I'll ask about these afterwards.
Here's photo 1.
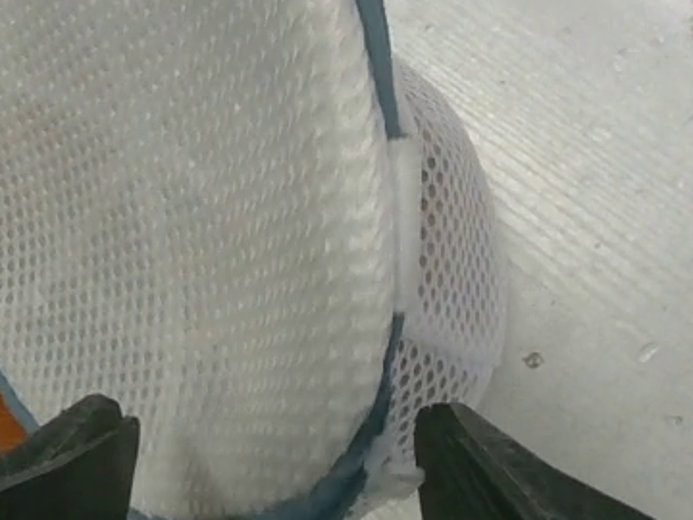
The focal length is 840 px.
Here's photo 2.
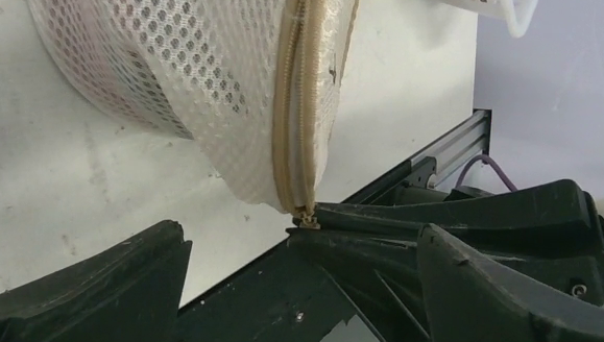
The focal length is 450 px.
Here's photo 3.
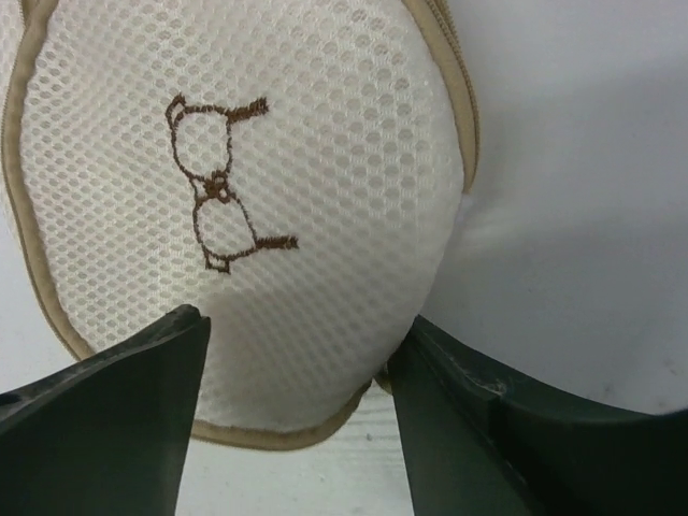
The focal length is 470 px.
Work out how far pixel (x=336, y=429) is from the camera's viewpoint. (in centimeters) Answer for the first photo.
13.5
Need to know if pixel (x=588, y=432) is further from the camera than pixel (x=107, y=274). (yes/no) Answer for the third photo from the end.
Yes
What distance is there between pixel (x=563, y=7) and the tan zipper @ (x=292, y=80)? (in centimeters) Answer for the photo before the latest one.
63.1
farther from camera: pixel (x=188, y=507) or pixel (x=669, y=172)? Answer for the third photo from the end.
pixel (x=669, y=172)
